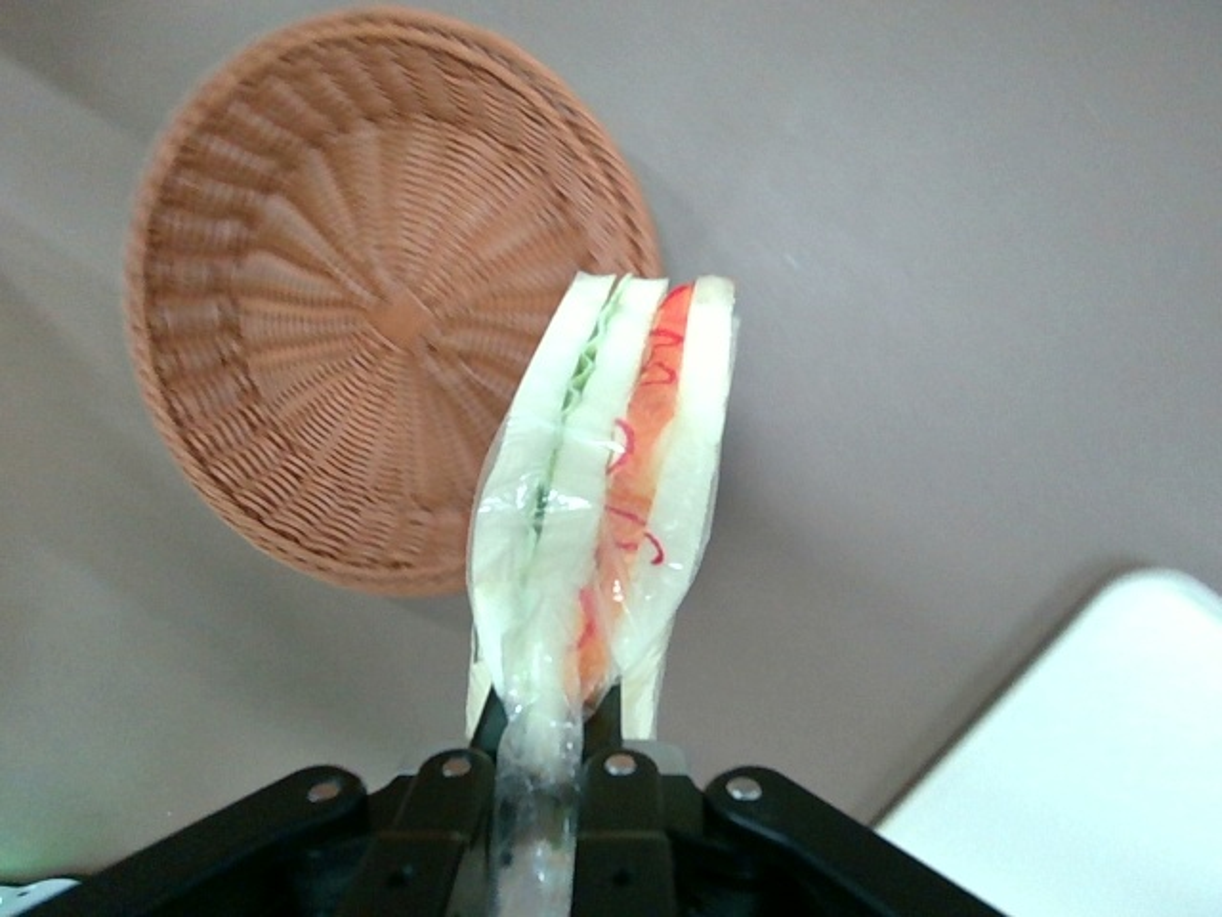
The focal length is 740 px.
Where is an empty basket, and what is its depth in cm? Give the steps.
Position in the image: (361, 304)
Opposite edges: (220, 513), (510, 45)
Span in the image = √((510 - 220)² + (513 - 45)²) = 551 px
True span ≈ 28.7 cm
Depth = focal length · true span / span in the image = 740 · 28.7 / 551 = 38.5 cm
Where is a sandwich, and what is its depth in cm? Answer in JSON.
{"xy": [606, 503], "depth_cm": 16.0}
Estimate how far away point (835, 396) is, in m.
0.40
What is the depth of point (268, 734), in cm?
50.2
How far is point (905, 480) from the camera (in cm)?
40.7
